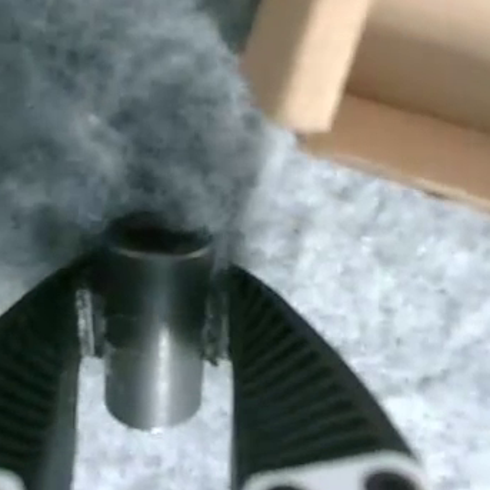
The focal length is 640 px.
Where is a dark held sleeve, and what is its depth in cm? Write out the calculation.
Pixel: (149, 370)
Opposite edges: (152, 222), (152, 429)
Apparent size = 429 - 222 = 207 px
Physical size ≈ 3.4 cm
Distance = focal length * physical size / apparent size = 640 * 3.4 / 207 = 10.5 cm
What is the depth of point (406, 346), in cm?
12.1
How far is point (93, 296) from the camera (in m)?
0.112
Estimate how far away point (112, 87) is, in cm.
10.5
